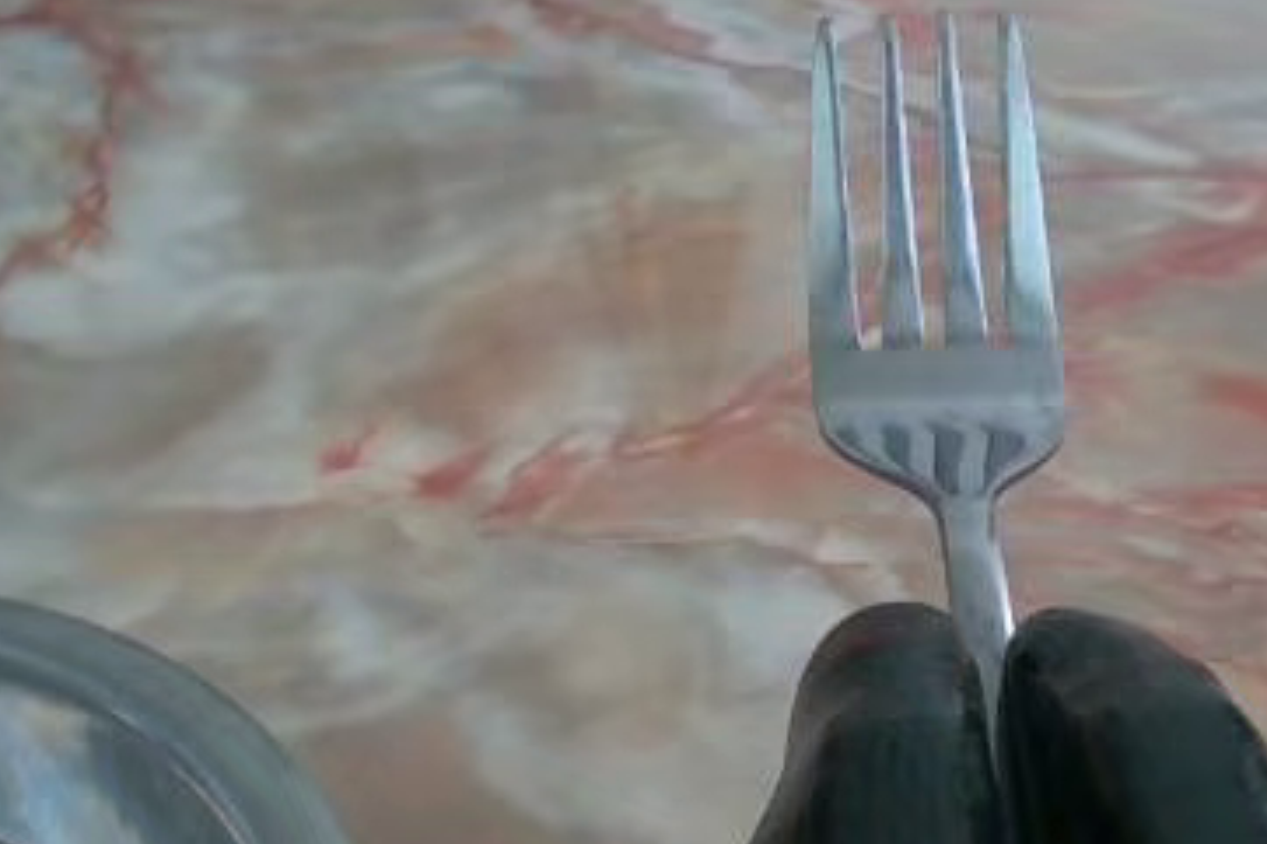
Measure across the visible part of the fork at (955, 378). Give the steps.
True span ≈ 2.3 cm
Endpoints: (816, 386), (1061, 373)
Span in pixels = √((1061 - 816)² + (386 - 373)²) = 245 px
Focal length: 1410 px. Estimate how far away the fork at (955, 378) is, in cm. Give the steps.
Distance = focal length × true span / span in pixels = 1410 × 2.3 / 245 = 13.2 cm
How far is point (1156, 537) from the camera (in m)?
0.266
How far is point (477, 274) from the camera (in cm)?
34.6
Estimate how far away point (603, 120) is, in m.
0.433
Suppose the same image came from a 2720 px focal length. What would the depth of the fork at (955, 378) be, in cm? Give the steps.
Distance = focal length × true span / span in pixels = 2720 × 2.3 / 245 = 25.5 cm
